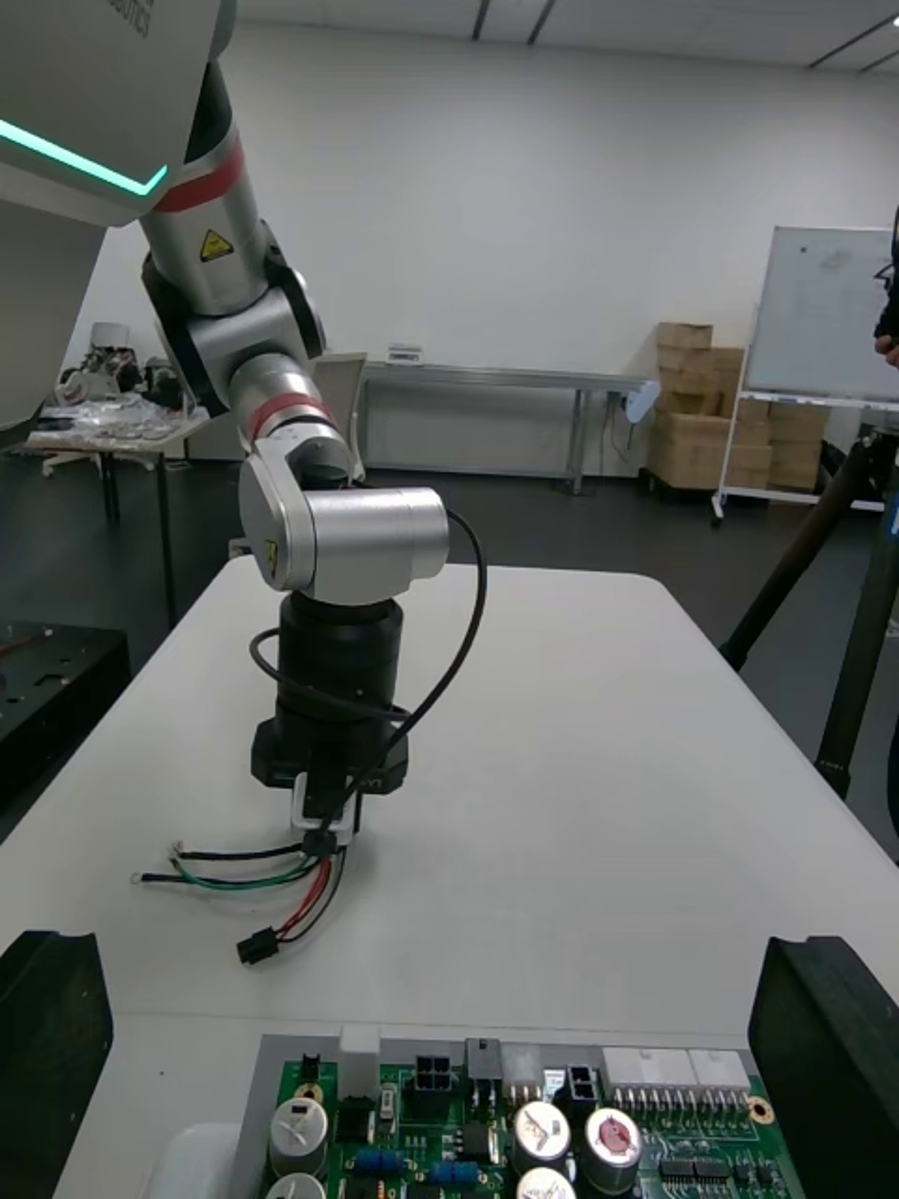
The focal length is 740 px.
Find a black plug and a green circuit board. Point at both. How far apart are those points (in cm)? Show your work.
Black plug: at (263, 943), depth: about 46.4 cm
Green circuit board: at (750, 1147), depth: about 23.7 cm
Offset across the image: about 21.6 cm
Depth offset = 46.4 - 23.7 = 22.7 cm
Total distance = sqrt(offset across the image^2 + depth offset^2) = sqrt(21.6^2 + 22.7^2) = 31.3 cm
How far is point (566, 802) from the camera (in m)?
0.653
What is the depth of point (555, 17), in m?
4.204
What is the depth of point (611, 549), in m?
3.924
